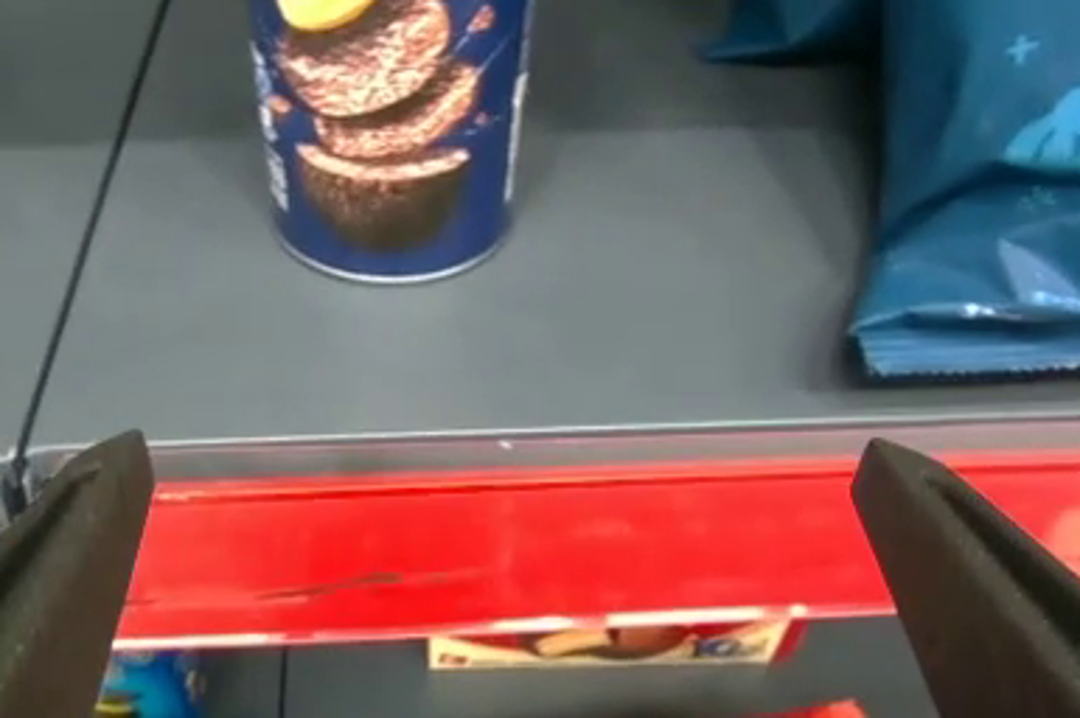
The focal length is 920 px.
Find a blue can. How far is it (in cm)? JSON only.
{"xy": [388, 63], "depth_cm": 20.7}
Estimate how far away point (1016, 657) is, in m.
0.089
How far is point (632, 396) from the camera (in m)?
0.221
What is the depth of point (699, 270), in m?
0.252
